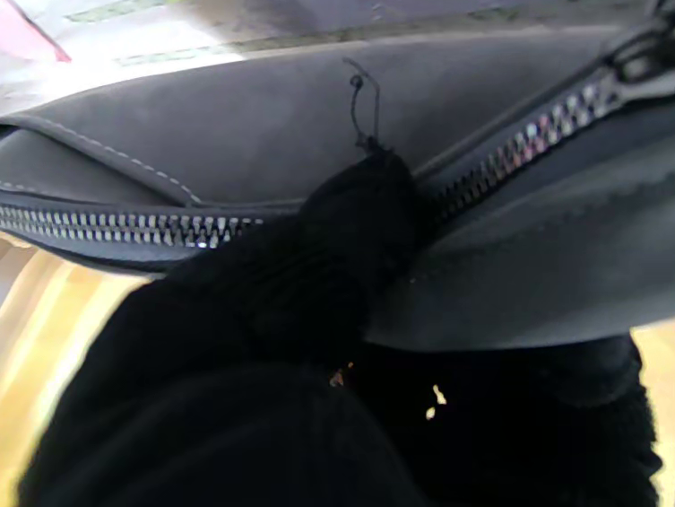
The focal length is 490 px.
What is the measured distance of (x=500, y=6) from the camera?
0.172m

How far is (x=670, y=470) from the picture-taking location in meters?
0.445

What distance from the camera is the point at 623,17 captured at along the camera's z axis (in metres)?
0.158

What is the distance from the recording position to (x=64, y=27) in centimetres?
28.4

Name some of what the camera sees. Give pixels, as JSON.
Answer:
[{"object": "pouch", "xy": [257, 126]}]

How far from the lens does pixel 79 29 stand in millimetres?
280

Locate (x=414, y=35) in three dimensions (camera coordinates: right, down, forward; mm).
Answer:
(32, -90, 201)

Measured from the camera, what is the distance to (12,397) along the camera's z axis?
1.628 feet

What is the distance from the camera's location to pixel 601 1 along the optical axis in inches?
6.14

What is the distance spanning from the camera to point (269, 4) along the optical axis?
0.695 ft
